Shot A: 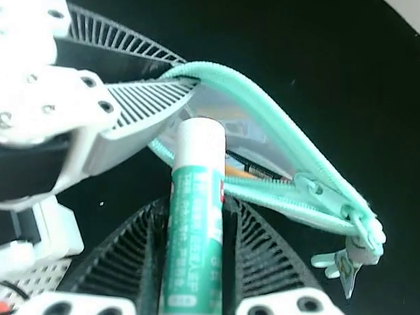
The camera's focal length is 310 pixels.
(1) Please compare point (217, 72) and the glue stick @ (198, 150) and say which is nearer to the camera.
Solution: the glue stick @ (198, 150)
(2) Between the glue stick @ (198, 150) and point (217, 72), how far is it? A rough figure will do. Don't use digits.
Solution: six centimetres
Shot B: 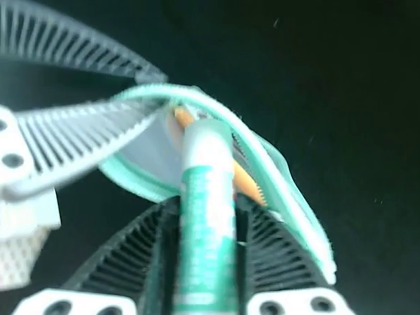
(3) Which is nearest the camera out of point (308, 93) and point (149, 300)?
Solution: point (149, 300)
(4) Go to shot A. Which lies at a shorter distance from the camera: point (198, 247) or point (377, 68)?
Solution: point (198, 247)
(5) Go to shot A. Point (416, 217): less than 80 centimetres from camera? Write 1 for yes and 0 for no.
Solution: 1
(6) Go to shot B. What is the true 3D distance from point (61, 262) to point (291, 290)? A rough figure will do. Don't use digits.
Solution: twenty-seven centimetres
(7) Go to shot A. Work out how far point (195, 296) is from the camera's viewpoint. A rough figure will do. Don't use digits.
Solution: ten centimetres
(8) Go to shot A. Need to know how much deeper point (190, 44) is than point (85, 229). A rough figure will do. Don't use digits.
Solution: eleven centimetres
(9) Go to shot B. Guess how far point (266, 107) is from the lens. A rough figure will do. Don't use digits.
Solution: thirty-four centimetres
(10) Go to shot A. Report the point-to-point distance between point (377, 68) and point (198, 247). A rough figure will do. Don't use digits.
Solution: forty-three centimetres
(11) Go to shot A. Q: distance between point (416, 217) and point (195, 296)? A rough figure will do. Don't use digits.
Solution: thirty-five centimetres
